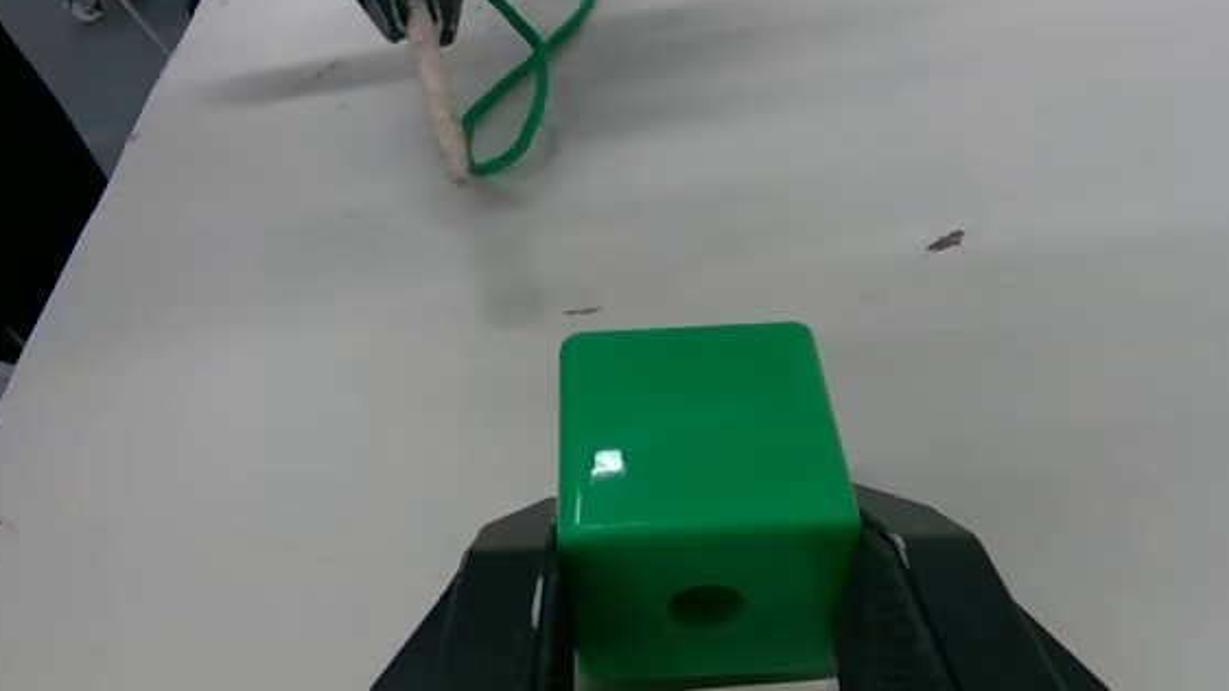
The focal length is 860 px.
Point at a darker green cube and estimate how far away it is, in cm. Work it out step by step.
Location: (703, 497)
Edges: (559, 517), (856, 496)
Apparent span = √((856 − 559)² + (517 − 496)²) = 298 px
Actual span ≈ 2.8 cm
Depth = focal length × actual span ÷ apparent span = 860 × 2.8 ÷ 298 = 8.1 cm
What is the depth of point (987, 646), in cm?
6.5
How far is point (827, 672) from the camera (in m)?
0.096
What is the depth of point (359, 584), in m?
0.111
